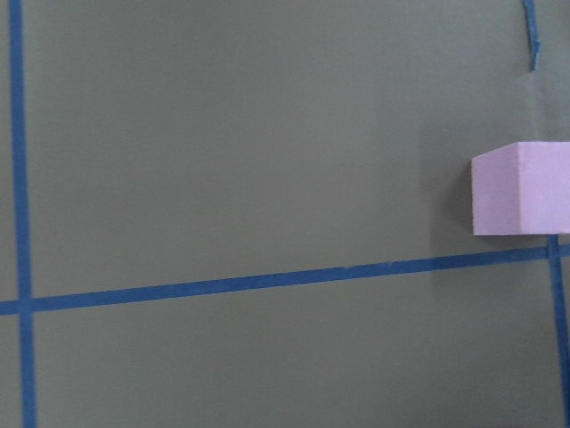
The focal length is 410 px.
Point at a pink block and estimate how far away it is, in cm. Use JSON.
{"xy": [521, 178], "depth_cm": 26.6}
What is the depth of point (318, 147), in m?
0.318
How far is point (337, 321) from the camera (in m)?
0.312
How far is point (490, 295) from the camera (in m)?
0.321
